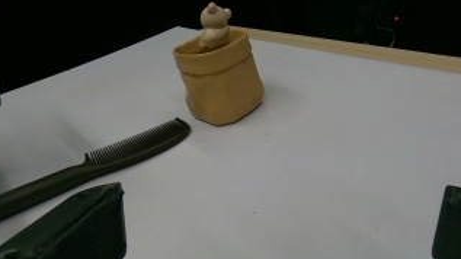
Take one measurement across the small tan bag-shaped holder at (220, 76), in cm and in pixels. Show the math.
True size ≈ 7.3 cm
Edges: (213, 50), (232, 122)
Size in the image = √((232 - 213)² + (122 - 50)²) = 74 px
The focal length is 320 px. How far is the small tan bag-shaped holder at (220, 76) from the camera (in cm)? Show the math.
Distance = focal length × true size / size in the image = 320 × 7.3 / 74 = 31.6 cm
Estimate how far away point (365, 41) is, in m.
1.456
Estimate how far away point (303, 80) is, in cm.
38.4
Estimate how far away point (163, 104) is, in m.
0.397
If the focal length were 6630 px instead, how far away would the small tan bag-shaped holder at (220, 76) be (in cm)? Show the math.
Distance = focal length × true size / size in the image = 6630 × 7.3 / 74 = 654.0 cm
